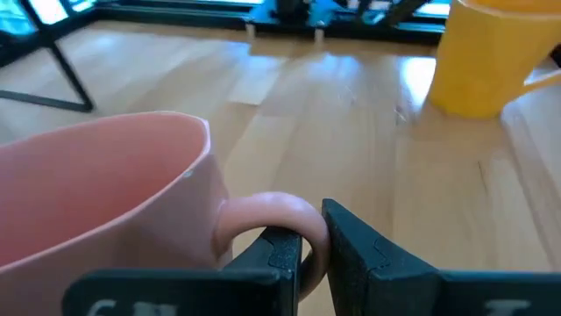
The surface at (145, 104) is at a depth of 33 centimetres.
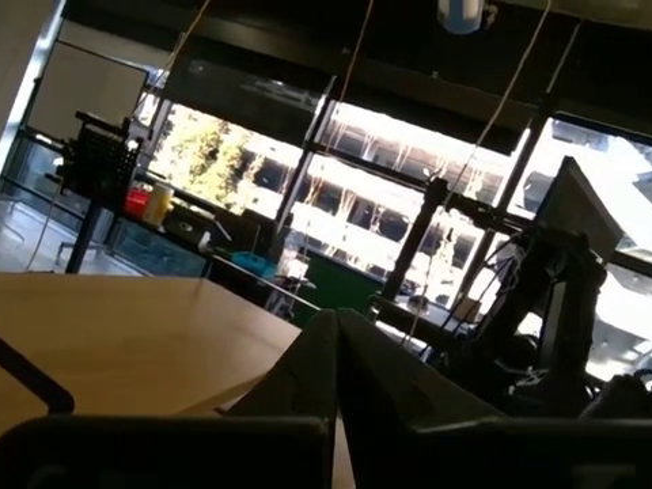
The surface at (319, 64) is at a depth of 330 centimetres.
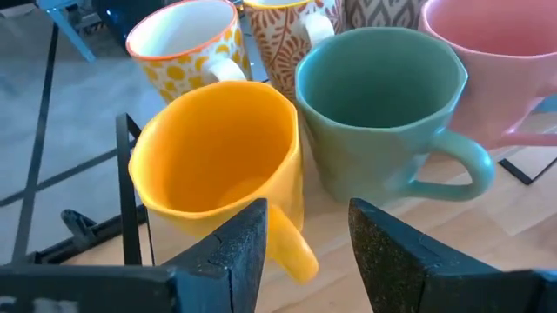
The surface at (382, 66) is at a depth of 18 centimetres.
